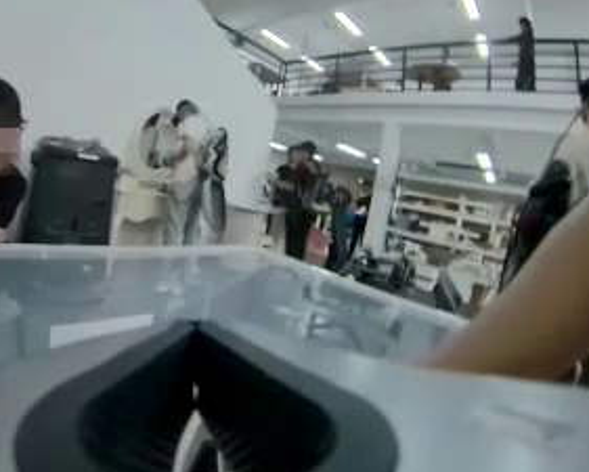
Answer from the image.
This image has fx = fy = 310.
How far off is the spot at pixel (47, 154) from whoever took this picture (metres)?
roughly 1.41 m
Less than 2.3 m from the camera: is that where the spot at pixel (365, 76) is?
no
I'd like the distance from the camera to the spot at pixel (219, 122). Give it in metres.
roughly 3.35 m
